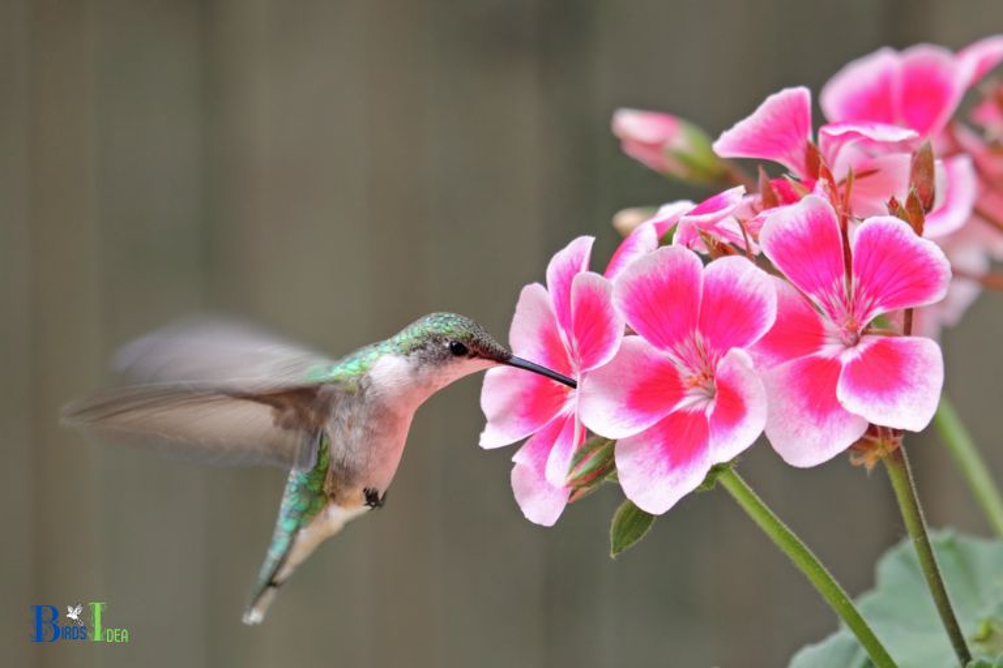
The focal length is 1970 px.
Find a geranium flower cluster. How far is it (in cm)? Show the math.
Position in the image: (767, 287)
Edge pixels: (512, 475), (1002, 111)
Span in pixels = √((1002 - 512)² + (475 - 111)²) = 610 px
Actual span ≈ 9.3 cm
Distance = focal length · actual span / span in pixels = 1970 · 9.3 / 610 = 30.0 cm
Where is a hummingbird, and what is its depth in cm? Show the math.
Position in the image: (290, 415)
Edge pixels: (67, 423), (572, 384)
Span in pixels = √((572 - 67)² + (423 - 384)²) = 507 px
Actual span ≈ 9.6 cm
Distance = focal length · actual span / span in pixels = 1970 · 9.6 / 507 = 37.3 cm
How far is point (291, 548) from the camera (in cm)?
39.8
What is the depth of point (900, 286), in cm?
29.1
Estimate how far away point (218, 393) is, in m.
0.361
